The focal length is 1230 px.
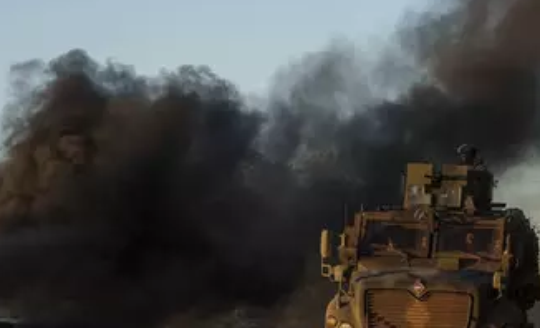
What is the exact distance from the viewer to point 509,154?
24.8 m

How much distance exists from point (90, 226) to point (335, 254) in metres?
8.69

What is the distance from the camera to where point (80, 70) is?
25386 mm

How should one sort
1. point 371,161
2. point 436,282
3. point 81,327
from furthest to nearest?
point 371,161, point 81,327, point 436,282

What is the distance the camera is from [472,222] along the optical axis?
15.8 metres

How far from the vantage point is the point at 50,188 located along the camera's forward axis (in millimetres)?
23855

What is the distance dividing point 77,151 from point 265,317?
9.83 metres

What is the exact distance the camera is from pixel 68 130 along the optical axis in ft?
81.8

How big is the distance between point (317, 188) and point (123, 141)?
417cm

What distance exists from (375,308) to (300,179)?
1174 centimetres

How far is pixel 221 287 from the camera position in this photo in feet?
83.7

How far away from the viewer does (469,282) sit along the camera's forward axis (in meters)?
14.6

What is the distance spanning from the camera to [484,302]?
14562 millimetres

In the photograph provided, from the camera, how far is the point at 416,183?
16799 mm

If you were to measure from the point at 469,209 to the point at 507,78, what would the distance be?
8054 millimetres

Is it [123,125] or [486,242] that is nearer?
[486,242]

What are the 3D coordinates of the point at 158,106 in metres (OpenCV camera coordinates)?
(-2.31, -1.18, 25.53)

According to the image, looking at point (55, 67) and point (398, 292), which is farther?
point (55, 67)

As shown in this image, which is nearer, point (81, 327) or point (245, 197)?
point (81, 327)

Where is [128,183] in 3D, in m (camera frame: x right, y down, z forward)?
(-2.81, 0.38, 24.57)

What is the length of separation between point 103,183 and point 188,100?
2842 millimetres

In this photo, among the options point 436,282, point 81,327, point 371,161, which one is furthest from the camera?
point 371,161

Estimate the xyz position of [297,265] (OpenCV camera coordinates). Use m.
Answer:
(0.58, 2.18, 26.27)
